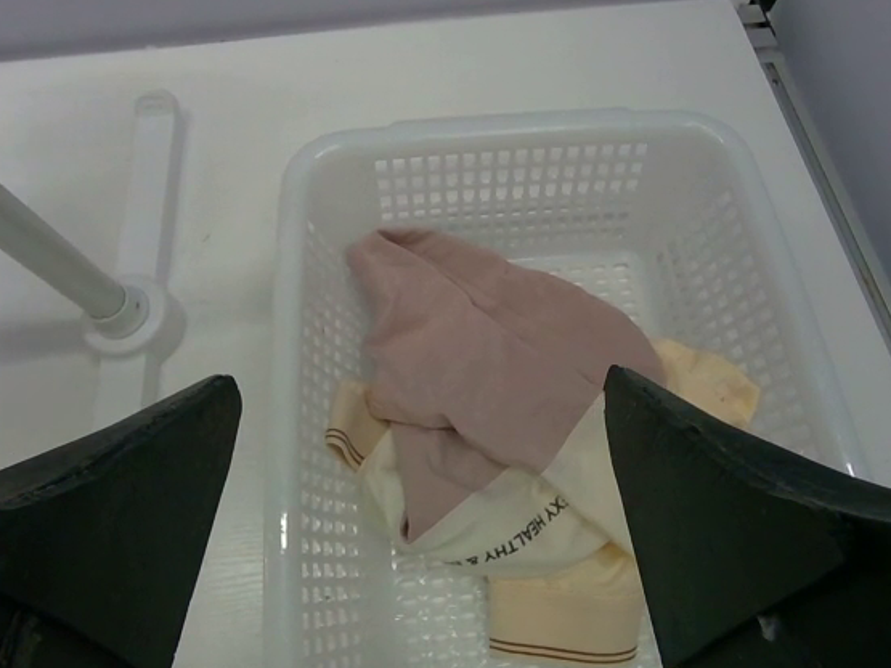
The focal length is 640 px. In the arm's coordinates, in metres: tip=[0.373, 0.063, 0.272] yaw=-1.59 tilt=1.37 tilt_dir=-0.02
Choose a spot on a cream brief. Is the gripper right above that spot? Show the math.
Cream brief: pixel (559, 614)
Going straight down, the gripper lands at: (437, 517)
Gap right in the picture ~ 0.061 m
Gap up in the picture ~ -0.040 m
Picture right, in the arm's axes = (cos(yaw), sin(yaw)) = (cos(-1.59), sin(-1.59)) = (-0.019, -1.000)
Picture up, in the arm's axes = (-sin(yaw), cos(yaw)) = (1.000, -0.019)
Move = gap right * picture right + gap up * picture up = 0.061 * (-0.019, -1.000) + (-0.040) * (1.000, -0.019) = (-0.041, -0.060) m
Target = tip + move = (0.373, 0.063) + (-0.041, -0.060) = (0.332, 0.003) m
Length of the move = sqrt((-0.041)**2 + (-0.060)**2) = 0.073 m
Lined up (within 0.02 m)? 0.073 >= 0.02, so no
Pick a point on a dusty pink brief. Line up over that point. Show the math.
Dusty pink brief: pixel (471, 349)
Going straight down, the gripper lands at: (437, 517)
Gap right in the picture ~ 0.019 m
Gap up in the picture ~ 0.101 m
Picture right, in the arm's axes = (cos(yaw), sin(yaw)) = (cos(-1.59), sin(-1.59)) = (-0.019, -1.000)
Picture up, in the arm's axes = (-sin(yaw), cos(yaw)) = (1.000, -0.019)
Move = gap right * picture right + gap up * picture up = 0.019 * (-0.019, -1.000) + 0.101 * (1.000, -0.019) = (0.101, -0.021) m
Target = tip + move = (0.373, 0.063) + (0.101, -0.021) = (0.474, 0.042) m
Length of the move = sqrt(0.101**2 + (-0.021)**2) = 0.103 m
Already lined up (within 0.02 m)? 0.103 >= 0.02, so no
